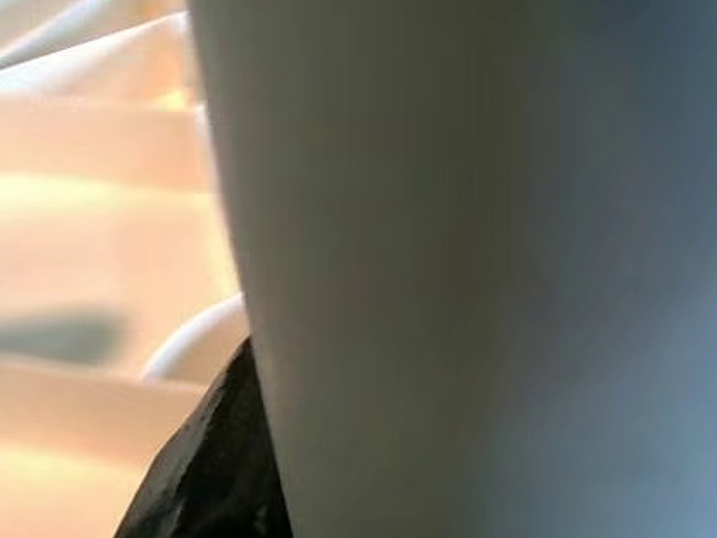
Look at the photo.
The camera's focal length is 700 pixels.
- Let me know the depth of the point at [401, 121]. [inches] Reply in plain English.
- In this image, the depth of the point at [401, 121] is roughly 1.8 in.
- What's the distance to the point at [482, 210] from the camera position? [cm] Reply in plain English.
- The z-distance from the camera to the point at [482, 210] is 4.6 cm.
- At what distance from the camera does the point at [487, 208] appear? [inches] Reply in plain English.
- Relative to the camera, the point at [487, 208] sits at a depth of 1.8 in.
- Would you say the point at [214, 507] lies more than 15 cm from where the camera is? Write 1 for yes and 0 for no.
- 0
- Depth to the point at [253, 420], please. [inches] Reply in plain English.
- Relative to the camera, the point at [253, 420] sits at a depth of 2.7 in.
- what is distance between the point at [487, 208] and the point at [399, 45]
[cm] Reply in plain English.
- Taking depth into account, the point at [487, 208] and the point at [399, 45] are 1.2 cm apart.
